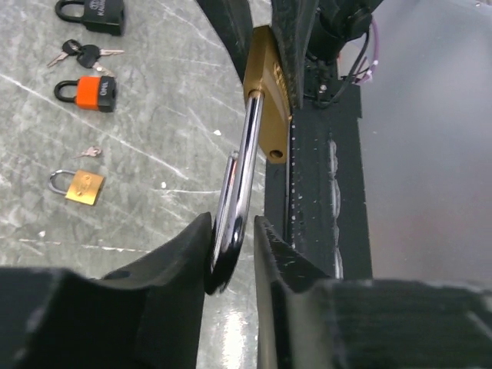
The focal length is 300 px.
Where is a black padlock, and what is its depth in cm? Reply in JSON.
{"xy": [96, 14], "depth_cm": 40.7}
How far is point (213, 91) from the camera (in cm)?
44.3
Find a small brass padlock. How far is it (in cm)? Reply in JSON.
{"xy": [77, 187], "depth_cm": 34.4}
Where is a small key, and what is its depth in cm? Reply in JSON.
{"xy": [91, 151], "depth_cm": 36.9}
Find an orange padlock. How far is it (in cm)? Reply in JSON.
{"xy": [88, 92], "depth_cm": 37.3}
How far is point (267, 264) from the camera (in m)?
0.087
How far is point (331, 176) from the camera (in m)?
0.444
